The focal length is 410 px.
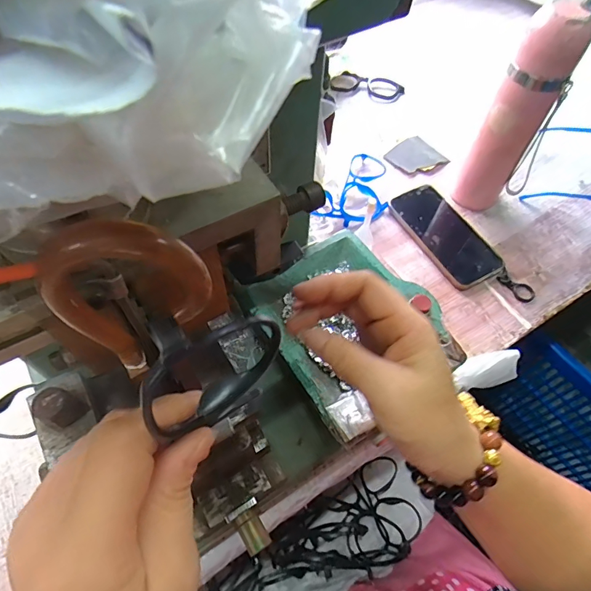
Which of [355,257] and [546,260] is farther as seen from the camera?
[546,260]

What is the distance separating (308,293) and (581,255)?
48.2 centimetres

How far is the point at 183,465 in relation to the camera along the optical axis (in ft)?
0.515

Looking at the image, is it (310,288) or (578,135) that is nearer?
(310,288)

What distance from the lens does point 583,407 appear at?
86.3 centimetres

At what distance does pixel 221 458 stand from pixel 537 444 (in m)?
1.039

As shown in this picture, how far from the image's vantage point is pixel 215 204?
0.144m

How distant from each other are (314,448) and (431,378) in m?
0.177

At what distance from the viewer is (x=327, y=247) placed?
17.90 inches

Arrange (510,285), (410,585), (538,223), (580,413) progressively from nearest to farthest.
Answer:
(410,585), (510,285), (538,223), (580,413)

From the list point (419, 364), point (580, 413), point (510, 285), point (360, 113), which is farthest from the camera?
point (580, 413)

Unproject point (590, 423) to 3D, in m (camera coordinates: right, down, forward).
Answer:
(0.625, 0.270, 0.871)

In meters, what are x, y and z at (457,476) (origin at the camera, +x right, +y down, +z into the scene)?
(0.096, 0.108, 0.244)

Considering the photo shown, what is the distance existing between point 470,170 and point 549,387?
0.616 metres

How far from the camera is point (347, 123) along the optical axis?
2.215ft

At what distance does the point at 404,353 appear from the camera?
237 millimetres

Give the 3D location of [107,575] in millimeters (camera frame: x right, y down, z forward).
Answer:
(-62, 92, 135)

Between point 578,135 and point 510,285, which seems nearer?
point 510,285

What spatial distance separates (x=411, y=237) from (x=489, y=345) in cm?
16.8

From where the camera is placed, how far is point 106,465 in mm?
140

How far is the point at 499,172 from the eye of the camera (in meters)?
0.527

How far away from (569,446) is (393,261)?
793 millimetres

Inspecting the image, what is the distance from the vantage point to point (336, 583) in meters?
0.475
